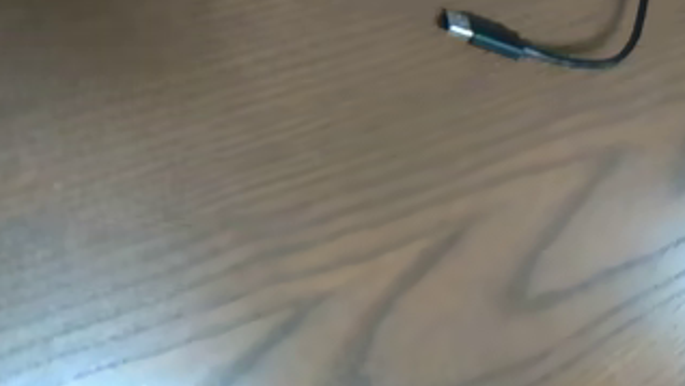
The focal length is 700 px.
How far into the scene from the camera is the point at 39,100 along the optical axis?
0.784 feet

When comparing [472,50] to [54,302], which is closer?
[54,302]

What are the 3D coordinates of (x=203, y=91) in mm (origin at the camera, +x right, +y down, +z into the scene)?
(-53, -39, 267)

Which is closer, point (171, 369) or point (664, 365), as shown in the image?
point (171, 369)

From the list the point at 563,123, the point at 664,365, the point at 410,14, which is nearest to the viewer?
the point at 410,14

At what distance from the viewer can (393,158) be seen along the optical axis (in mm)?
308

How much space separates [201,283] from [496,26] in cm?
18.4

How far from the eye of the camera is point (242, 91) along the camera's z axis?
0.902ft

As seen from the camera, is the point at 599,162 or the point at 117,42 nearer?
the point at 117,42

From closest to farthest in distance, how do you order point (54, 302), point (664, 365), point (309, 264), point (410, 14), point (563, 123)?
point (54, 302), point (309, 264), point (410, 14), point (563, 123), point (664, 365)

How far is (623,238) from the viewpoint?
0.379m

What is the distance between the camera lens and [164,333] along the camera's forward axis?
0.259 metres

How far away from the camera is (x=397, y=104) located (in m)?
0.309

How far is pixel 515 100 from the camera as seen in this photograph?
13.49 inches

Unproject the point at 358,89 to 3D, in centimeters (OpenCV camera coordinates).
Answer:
(0.7, -4.4, 30.0)

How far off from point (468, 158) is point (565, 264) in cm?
8.1

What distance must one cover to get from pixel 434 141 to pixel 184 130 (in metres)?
0.115

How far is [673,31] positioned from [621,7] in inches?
1.71

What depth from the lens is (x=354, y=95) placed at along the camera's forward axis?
11.76 inches

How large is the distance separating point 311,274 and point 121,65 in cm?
11.0

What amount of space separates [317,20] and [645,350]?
256 millimetres

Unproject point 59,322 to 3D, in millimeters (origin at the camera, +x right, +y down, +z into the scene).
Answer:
(-98, 45, 242)

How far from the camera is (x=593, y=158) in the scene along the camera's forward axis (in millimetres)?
368
